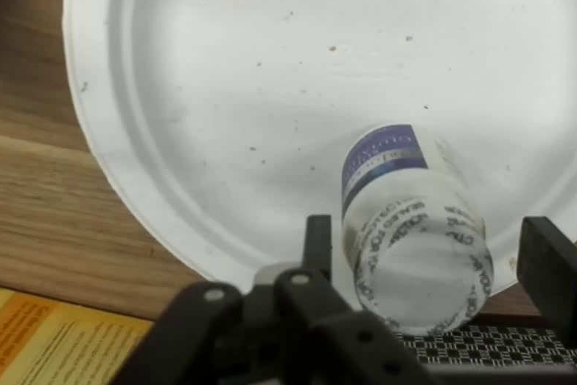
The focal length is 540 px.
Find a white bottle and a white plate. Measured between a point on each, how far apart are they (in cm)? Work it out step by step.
White bottle: at (417, 254), depth ≈ 14.9 cm
White plate: at (279, 26), depth ≈ 20.8 cm
Difference across the image ≈ 9.0 cm
Depth difference = 20.8 - 14.9 = 5.9 cm
Straight-line distance = √(difference across the image² + depth difference²) = √(9.0² + 5.9²) = 10.8 cm
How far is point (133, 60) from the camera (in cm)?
20.1
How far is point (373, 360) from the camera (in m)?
0.089
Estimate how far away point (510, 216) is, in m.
0.228
